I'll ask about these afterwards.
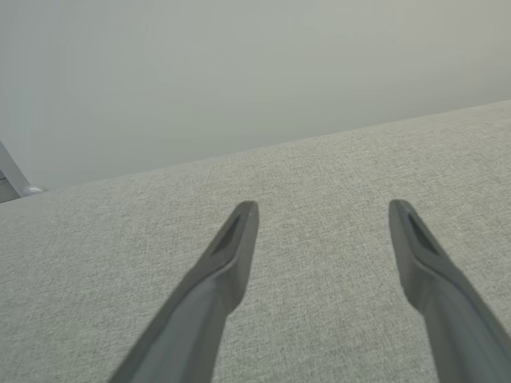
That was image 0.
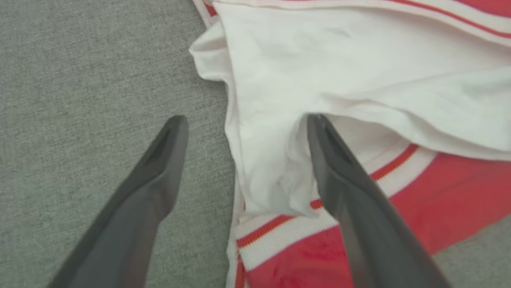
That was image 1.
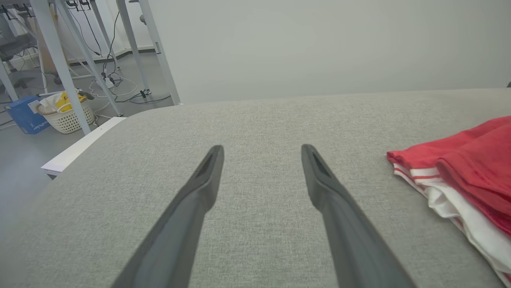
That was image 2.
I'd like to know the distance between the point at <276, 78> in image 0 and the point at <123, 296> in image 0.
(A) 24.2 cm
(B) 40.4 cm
B
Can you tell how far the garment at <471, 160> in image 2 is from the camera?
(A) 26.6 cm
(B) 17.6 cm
B
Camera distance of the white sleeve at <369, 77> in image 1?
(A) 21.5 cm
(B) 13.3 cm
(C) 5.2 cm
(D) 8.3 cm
B
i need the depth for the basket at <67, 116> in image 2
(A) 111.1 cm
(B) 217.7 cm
A
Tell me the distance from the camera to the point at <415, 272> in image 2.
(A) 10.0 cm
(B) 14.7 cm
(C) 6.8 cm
B
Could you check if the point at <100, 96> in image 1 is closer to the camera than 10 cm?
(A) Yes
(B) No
B
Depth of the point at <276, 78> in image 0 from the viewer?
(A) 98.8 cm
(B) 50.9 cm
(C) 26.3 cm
B
